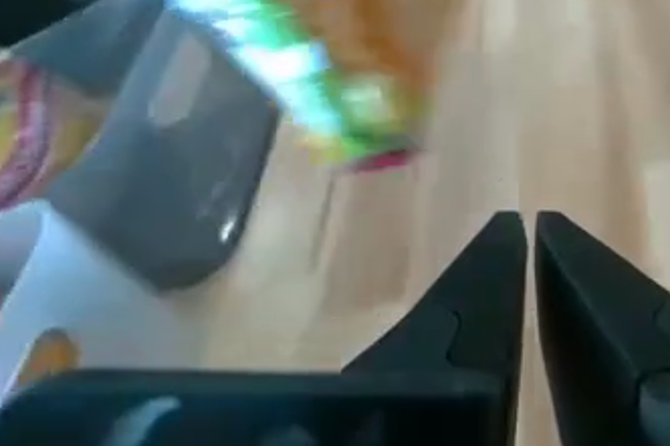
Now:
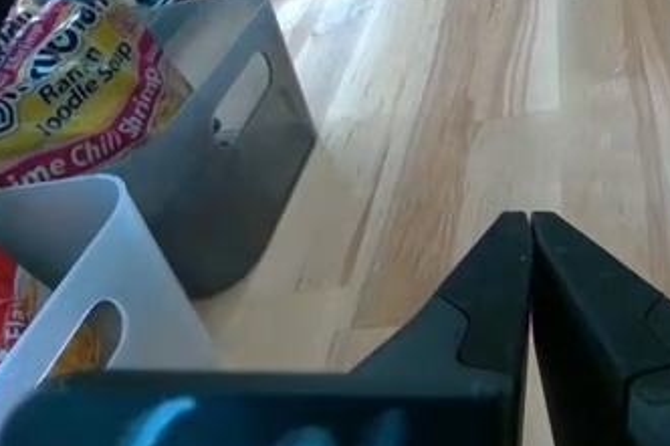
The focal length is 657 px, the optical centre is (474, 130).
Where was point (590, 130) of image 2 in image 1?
[550, 57]
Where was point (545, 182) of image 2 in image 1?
[503, 123]
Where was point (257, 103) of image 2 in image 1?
[202, 81]
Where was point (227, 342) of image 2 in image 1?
[209, 336]
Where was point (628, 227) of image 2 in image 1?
[589, 164]
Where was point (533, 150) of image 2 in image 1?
[492, 89]
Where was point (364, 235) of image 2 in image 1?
[330, 207]
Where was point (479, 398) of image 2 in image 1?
on the gripper
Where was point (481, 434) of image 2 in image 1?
on the gripper
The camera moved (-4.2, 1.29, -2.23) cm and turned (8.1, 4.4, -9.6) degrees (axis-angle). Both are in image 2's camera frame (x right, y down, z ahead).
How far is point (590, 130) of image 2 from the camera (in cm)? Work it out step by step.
In image 1: (550, 57)
Lens distortion: small
With the camera's turn undone = (550, 57) rotated by (-8.1, -4.4, 9.6) degrees = (502, 159)
Parallax in x = 502 - 590 = -88 px
Pixels from centre = 502 - 474 = 28 px
Depth = (focal length * move right - pixels from centre * move ahead) / parallax = (657 * (-4.2) - 28 * (-2.23)) / (-88) = (-2759.4 - (-62.44)) / (-88) = -2696.96 / (-88) = 30.6 cm
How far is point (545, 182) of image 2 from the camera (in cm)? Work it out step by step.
In image 1: (503, 123)
Lens distortion: small
With the camera's turn undone = (503, 123) rotated by (-8.1, -4.4, 9.6) degrees = (446, 217)
Parallax in x = 446 - 545 = -99 px
Pixels from centre = 446 - 474 = -28 px
Depth = (focal length * move right - pixels from centre * move ahead) / parallax = (657 * (-4.2) - (-28) * (-2.23)) / (-99) = (-2759.4 - 62.44) / (-99) = -2821.84 / (-99) = 28.5 cm
